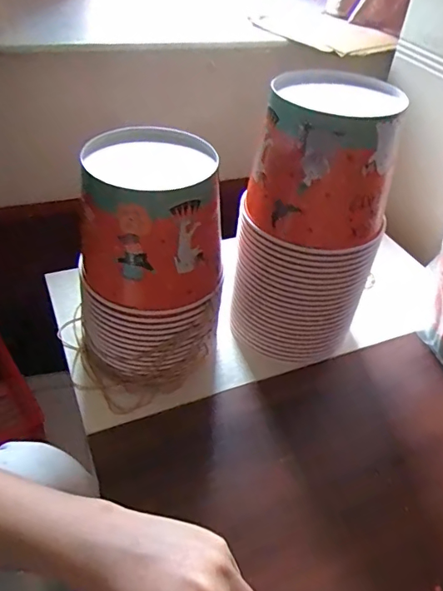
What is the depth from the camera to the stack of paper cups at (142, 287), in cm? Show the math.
Opposite edges: (159, 126), (129, 413)
Physical span across the line of sight: about 31.2 cm
Span in pixels = sqrt((159 - 129)^2 + (413 - 126)^2) = 289 px
Focal length: about 470 px
Distance = focal length * physical span / span in pixels = 470 * 31.2 / 289 = 50.7 cm
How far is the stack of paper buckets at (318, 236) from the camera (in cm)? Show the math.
Opposite edges: (348, 72), (276, 360)
Physical span across the line of sight: about 33.8 cm
Span in pixels = sqrt((348 - 276)^2 + (360 - 72)^2) = 297 px
Distance = focal length * physical span / span in pixels = 470 * 33.8 / 297 = 53.5 cm
